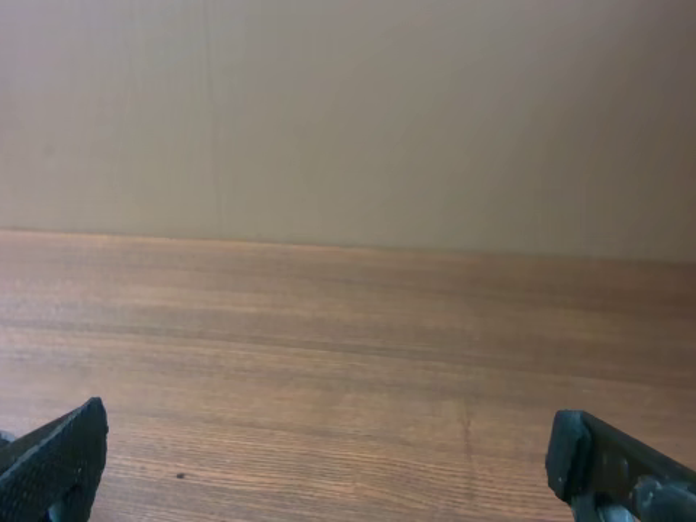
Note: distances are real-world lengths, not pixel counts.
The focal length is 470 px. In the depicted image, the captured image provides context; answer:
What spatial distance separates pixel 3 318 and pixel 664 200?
0.76 m

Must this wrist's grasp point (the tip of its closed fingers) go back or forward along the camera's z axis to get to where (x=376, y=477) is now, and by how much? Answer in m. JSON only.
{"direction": "forward", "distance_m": 0.211}

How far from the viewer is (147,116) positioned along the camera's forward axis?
585 millimetres

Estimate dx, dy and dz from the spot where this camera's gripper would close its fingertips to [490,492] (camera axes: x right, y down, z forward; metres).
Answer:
(0.093, 0.111, 0.203)

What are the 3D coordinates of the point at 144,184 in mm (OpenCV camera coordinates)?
(-276, -103, 626)

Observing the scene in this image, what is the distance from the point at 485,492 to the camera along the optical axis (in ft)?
0.98

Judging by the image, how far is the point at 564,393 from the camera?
0.38 metres

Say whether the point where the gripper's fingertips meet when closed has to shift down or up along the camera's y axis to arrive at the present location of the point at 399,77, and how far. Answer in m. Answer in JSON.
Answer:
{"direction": "up", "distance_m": 0.246}

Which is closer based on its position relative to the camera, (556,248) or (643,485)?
(643,485)

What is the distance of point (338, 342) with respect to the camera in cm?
43.9

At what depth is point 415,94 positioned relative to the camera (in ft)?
1.81

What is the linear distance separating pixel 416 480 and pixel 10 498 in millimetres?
277

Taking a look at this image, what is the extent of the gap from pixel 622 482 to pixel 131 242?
2.147 ft

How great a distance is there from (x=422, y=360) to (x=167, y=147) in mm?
423

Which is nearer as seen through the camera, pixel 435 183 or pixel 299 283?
pixel 299 283

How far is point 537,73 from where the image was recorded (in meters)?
0.53

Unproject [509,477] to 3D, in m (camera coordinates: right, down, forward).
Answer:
(0.105, 0.142, 0.309)

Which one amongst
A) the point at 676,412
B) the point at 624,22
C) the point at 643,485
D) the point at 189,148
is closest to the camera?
the point at 643,485

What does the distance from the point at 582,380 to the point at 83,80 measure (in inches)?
25.28

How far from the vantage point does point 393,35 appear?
1.722 feet

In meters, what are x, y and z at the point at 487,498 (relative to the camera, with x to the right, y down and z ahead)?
(0.087, 0.148, 0.295)

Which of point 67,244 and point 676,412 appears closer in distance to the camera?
point 676,412

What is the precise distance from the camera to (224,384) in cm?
38.2

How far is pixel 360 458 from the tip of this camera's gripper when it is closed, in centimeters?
24.6

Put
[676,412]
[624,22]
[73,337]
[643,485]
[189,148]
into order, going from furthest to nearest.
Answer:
[189,148] → [624,22] → [73,337] → [676,412] → [643,485]

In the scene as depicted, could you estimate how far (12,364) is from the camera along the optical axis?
1.300ft

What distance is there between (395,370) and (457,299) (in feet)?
0.48
